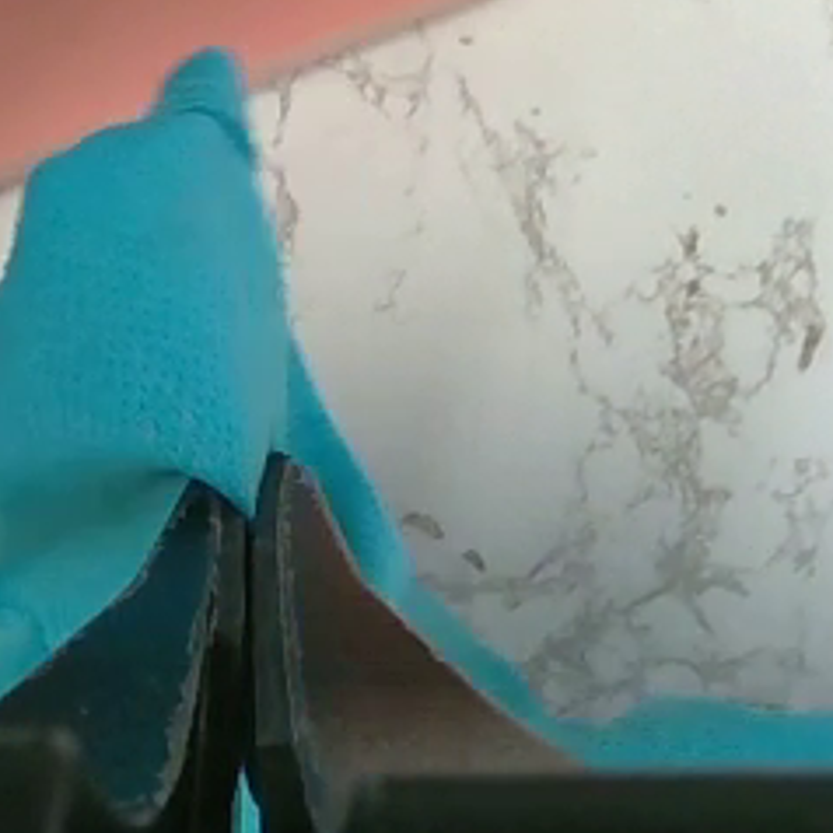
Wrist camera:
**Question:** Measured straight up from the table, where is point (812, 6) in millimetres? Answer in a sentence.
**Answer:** It's 0 millimetres up.

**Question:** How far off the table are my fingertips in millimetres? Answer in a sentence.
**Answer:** I'd estimate 319 millimetres.

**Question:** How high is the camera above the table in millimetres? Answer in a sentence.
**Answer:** It's 466 millimetres up.

